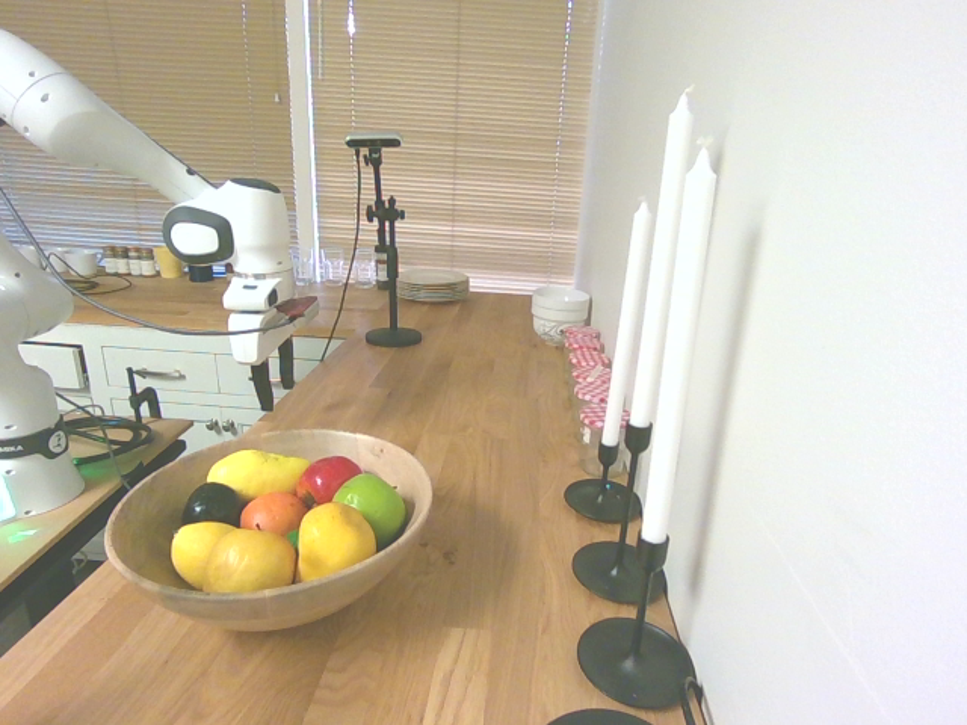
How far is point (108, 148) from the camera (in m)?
0.855
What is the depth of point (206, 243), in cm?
84.4
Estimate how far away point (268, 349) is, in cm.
89.8
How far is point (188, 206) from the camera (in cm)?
84.4
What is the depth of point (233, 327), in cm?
84.8
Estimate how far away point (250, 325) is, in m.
0.846
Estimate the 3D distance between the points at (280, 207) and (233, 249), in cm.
9.1
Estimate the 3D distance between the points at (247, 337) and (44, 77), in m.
0.426
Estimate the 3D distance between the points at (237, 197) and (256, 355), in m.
0.226
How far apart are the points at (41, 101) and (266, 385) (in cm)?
47.5
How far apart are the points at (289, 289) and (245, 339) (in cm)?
10.7
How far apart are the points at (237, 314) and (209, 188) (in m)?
0.249
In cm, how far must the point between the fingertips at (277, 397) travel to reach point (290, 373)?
5.0
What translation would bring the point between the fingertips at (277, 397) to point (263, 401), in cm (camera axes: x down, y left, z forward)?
0.2, 0.3, -5.3
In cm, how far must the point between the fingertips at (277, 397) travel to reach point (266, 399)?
5.5
